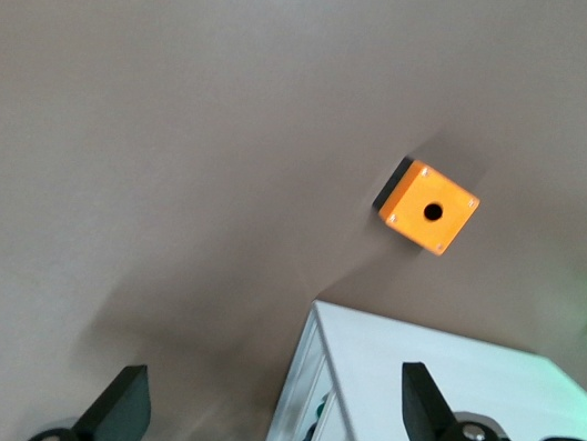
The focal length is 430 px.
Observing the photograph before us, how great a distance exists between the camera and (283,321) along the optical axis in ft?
1.83

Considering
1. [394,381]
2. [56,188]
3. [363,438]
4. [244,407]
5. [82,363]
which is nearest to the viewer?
[363,438]

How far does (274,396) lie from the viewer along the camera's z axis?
0.59 meters

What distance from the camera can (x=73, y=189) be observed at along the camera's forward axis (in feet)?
1.58

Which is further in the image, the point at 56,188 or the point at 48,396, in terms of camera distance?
the point at 48,396

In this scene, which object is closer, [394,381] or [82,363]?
[394,381]

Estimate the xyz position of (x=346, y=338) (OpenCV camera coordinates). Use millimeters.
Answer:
(59, 130, 474)

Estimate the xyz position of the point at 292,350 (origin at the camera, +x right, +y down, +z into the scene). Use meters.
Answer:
(-0.001, 0.172, 0.573)

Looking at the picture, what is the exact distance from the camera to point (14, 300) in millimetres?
518

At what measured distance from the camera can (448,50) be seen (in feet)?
1.52

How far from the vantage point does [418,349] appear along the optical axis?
19.93 inches

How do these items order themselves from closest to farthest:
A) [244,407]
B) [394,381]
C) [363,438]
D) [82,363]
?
[363,438]
[394,381]
[82,363]
[244,407]

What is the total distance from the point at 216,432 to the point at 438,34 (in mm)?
585

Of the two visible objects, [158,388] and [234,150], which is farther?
[158,388]

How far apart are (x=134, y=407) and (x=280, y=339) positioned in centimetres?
43.7

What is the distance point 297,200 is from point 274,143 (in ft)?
0.23

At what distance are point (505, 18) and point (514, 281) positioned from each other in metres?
0.33

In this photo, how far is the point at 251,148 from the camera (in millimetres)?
482

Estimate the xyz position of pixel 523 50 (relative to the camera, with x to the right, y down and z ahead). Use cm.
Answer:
(25.7, -19.0, 46.8)

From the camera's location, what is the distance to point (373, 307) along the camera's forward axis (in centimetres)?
56.0

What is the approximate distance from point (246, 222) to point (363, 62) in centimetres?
22.3

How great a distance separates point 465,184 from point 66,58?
46.4 centimetres

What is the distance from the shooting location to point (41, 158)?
468mm
